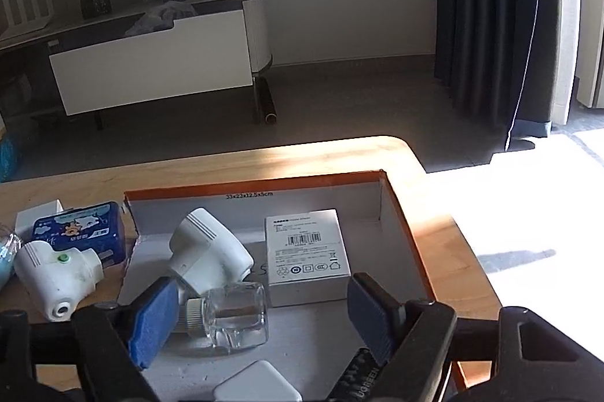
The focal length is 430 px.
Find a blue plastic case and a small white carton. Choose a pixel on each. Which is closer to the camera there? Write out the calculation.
Blue plastic case: at (96, 228), depth ~ 35.7 cm
Small white carton: at (308, 264), depth ~ 29.6 cm
Depths: 29.6 < 35.7
Closer: small white carton
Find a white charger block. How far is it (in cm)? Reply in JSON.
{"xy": [257, 384], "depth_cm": 22.0}
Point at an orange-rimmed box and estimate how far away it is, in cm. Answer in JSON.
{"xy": [311, 345], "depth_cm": 26.7}
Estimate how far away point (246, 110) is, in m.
1.51
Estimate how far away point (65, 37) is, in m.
1.22
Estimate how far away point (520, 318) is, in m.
0.08
